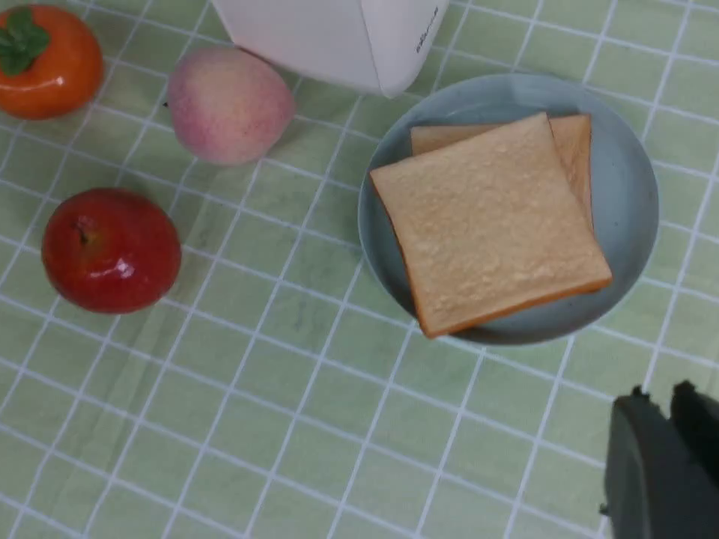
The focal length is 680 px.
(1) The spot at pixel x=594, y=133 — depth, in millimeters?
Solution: 440 millimeters
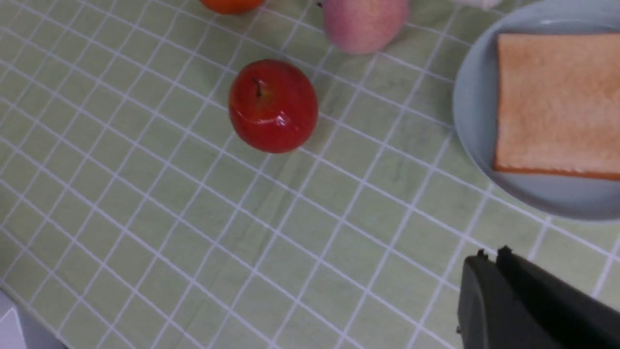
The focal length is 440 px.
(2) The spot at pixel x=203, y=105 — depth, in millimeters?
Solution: 476 millimeters
